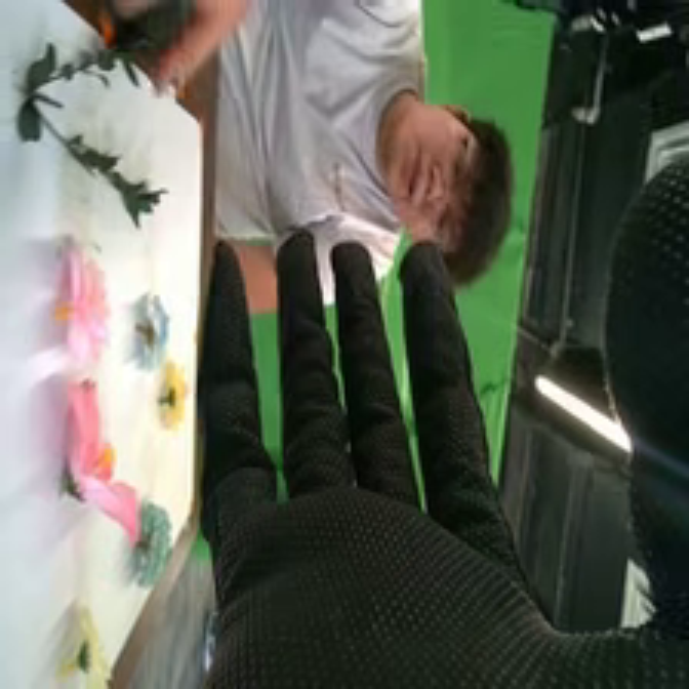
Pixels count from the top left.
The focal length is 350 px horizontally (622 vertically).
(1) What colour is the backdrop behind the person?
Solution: The backdrop is green.
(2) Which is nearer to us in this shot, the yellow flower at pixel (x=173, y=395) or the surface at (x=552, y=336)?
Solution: yellow flower at pixel (x=173, y=395)
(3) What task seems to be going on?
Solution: It looks like flowers are being handled or arranged on a table.
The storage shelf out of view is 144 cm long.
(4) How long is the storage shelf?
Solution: 144 cm.
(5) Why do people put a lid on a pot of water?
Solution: A lid traps heat, so the water boils faster.
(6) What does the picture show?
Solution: A black robotic or gloved hand reaches out beside a white table with colourful flowers and a leafy stem, while a person in a white shirt stands in front of a green backdrop.
